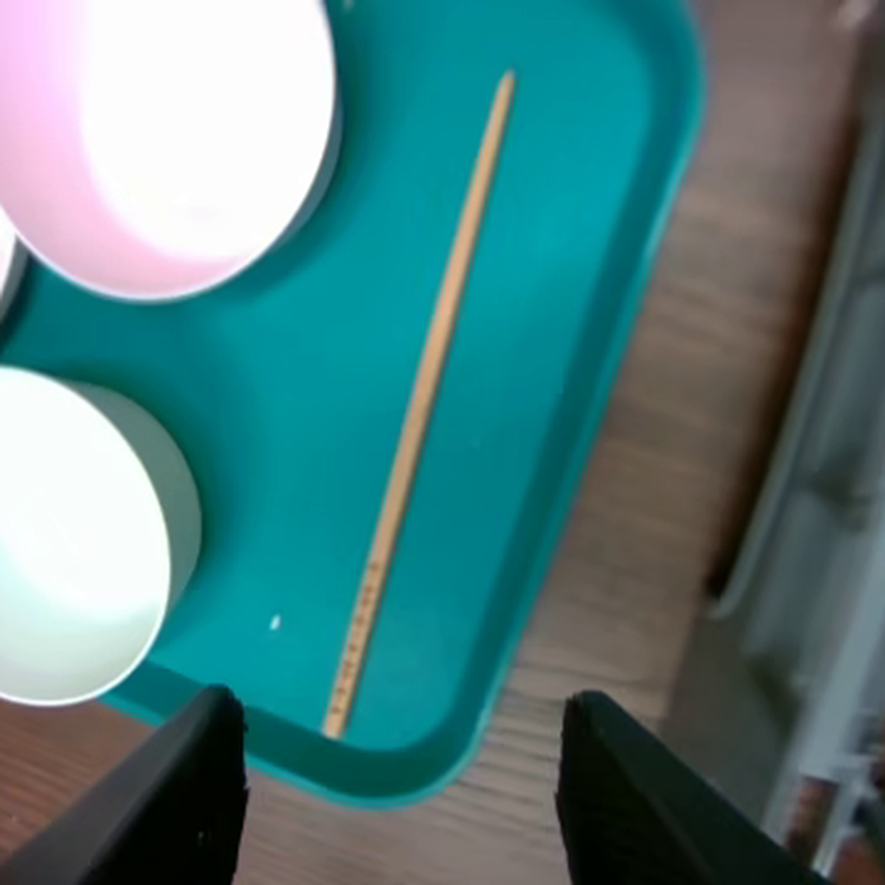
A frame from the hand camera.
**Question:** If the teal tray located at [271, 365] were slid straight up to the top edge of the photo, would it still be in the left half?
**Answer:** yes

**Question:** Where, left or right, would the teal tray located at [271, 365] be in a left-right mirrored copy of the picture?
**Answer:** right

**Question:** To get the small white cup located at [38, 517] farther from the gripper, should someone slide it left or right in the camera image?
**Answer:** left

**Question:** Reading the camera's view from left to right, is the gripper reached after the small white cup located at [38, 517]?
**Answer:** yes

